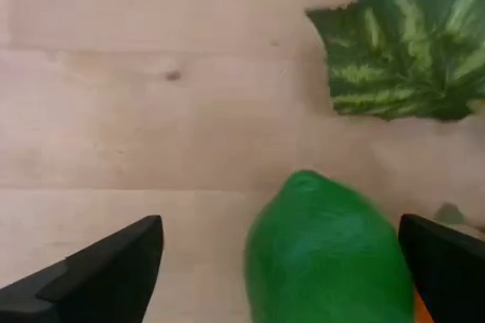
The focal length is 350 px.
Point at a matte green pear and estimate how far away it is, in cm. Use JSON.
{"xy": [328, 275], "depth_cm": 8.4}
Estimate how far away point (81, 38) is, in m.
0.113
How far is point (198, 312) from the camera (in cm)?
12.8
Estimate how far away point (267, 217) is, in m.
0.096
